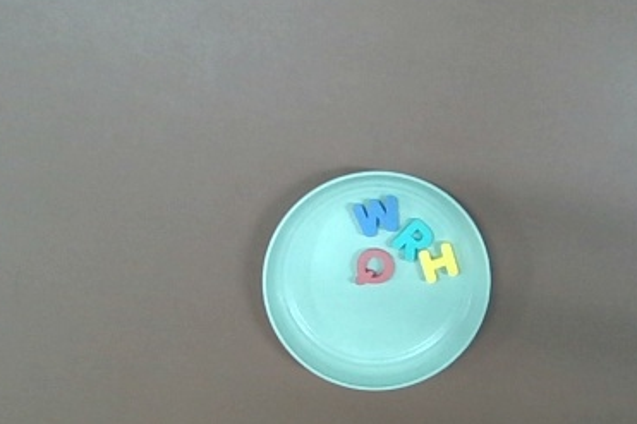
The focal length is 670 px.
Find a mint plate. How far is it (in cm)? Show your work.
Location: (325, 313)
Edge pixels: (263, 281), (491, 281)
Apparent span = 491 - 263 = 228 px
True span ≈ 20.0 cm
Depth = focal length * true span / apparent span = 670 * 20.0 / 228 = 58.8 cm
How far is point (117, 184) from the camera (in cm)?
58.4
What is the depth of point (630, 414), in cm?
64.3
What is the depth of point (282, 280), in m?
0.592
